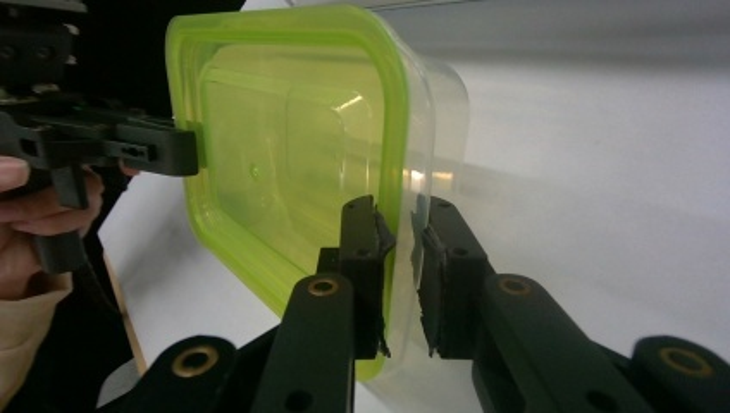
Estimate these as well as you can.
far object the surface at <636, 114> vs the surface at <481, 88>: the surface at <481, 88>
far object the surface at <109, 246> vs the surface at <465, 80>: the surface at <109, 246>
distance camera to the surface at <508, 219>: 5.7 in
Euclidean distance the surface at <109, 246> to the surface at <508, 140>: 16.4 in
